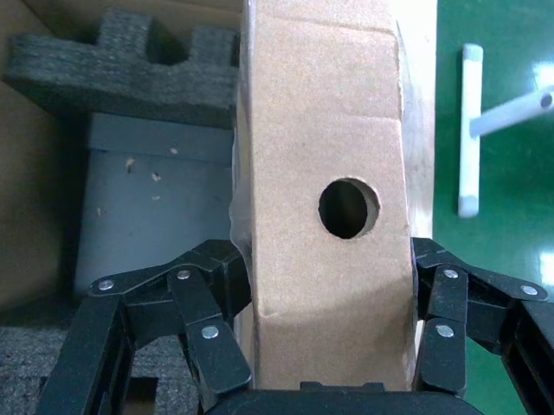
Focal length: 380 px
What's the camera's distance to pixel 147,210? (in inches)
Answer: About 17.7 inches from the camera.
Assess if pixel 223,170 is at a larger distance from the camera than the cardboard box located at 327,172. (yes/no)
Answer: yes
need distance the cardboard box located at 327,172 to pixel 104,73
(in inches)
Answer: Just about 11.9 inches.
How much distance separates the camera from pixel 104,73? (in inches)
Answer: 13.6 inches from the camera.
